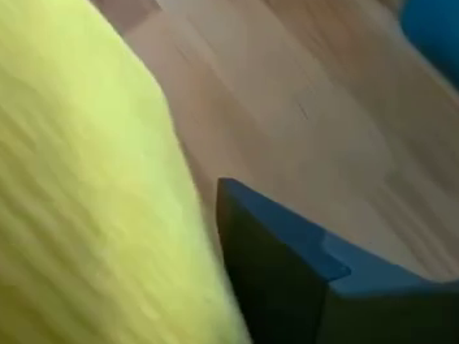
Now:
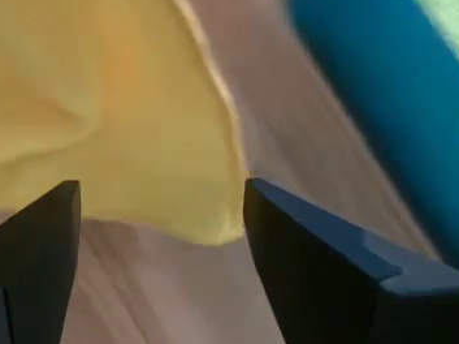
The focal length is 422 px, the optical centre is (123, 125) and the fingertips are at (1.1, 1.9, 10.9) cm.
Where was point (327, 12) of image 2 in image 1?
[439, 22]
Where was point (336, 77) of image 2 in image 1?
[454, 75]
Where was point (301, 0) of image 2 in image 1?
[409, 14]
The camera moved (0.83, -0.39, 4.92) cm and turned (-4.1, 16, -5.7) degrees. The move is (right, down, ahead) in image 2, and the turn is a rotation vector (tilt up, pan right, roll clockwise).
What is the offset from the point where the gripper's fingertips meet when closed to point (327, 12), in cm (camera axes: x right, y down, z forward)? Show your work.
Match in image 1: (439, 22)
Lens distortion: small, but the shift is too small to rely on once the turn is undone
Depth ≈ 17.1 cm
Right of the camera = (x − centre x) × depth / focal length = (327 − 123) × 17.1 / 422 = 8.3 cm
Down from the camera = (y − centre y) × depth / focal length = (12 − 125) × 17.1 / 422 = -4.6 cm
From the fingertips = (right, down, depth) − fingertips = (8.3, -4.6, 17.1) − (1.1, 1.9, 10.9) = (7.2, -6.5, 6.2) cm
Between the fingers? no
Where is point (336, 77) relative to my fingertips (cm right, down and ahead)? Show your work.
Match in image 1: (454, 75)
Lens distortion: small, but the shift is too small to rely on once the turn is undone
Depth ≈ 18.7 cm
Right of the camera = (x − centre x) × depth / focal length = (336 − 123) × 18.7 / 422 = 9.4 cm
Down from the camera = (y − centre y) × depth / focal length = (77 − 125) × 18.7 / 422 = -2.1 cm
From the fingertips = (right, down, depth) − fingertips = (9.4, -2.1, 18.7) − (1.1, 1.9, 10.9) = (8.3, -4.0, 7.8) cm
Between the fingers? no
